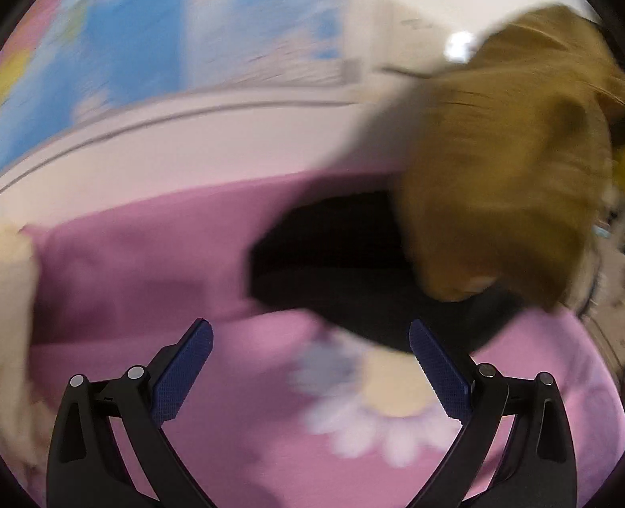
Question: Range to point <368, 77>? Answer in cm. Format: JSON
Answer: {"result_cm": 19.8}

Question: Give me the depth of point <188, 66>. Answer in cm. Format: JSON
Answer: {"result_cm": 13.1}

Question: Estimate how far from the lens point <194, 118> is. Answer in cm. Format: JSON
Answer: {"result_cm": 16.6}

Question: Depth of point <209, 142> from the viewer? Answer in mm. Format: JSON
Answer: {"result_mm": 187}

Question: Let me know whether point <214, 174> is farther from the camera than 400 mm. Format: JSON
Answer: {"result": false}

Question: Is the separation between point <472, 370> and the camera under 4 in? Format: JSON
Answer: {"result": true}

